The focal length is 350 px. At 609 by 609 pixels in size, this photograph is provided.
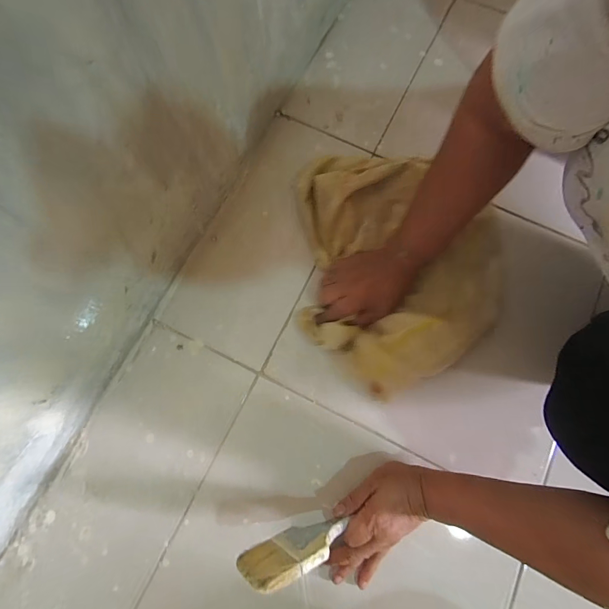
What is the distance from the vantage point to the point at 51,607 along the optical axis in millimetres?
419

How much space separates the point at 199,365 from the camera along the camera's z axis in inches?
19.36

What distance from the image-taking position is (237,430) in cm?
47.2

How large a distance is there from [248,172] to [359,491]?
0.49 meters

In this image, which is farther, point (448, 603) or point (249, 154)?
point (249, 154)

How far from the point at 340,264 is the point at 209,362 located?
23.0 cm

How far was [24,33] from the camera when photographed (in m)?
0.22

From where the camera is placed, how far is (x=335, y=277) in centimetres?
48.4

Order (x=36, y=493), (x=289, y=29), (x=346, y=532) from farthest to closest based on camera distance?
(x=289, y=29)
(x=36, y=493)
(x=346, y=532)

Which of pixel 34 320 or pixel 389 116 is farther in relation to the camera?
pixel 389 116

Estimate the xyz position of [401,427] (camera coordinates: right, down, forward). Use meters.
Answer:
(0.132, 0.167, 0.474)

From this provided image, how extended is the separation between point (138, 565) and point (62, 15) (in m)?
0.55

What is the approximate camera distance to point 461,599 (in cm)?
43.4

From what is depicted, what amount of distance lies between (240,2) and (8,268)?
1.257ft

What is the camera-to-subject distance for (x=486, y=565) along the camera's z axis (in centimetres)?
44.7

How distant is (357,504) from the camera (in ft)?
1.33

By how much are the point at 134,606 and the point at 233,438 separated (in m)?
0.22

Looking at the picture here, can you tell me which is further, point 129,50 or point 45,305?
point 45,305

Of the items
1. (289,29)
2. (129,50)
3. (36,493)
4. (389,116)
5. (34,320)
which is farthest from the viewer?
(389,116)

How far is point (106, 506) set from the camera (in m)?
0.45

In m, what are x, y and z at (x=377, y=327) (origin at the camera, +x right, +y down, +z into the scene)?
(0.101, 0.032, 0.483)

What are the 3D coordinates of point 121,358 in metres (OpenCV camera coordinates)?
(-0.257, 0.075, 0.489)

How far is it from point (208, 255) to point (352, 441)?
1.112 ft
